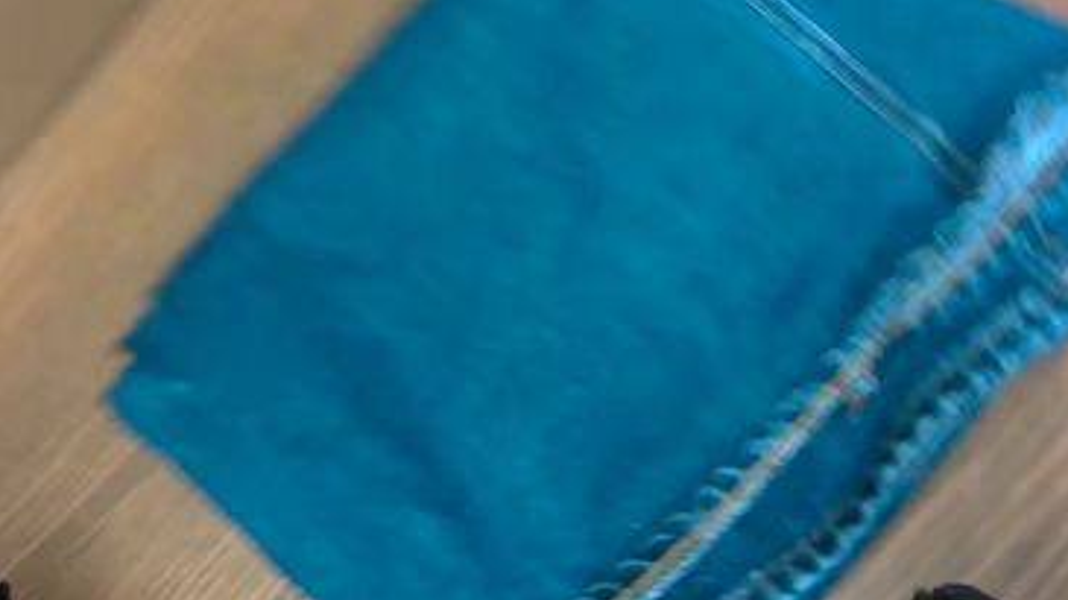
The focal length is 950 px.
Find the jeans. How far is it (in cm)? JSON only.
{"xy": [572, 346], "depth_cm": 32.7}
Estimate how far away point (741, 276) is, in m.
0.315
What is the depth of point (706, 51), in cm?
33.1
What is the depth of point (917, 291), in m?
0.297
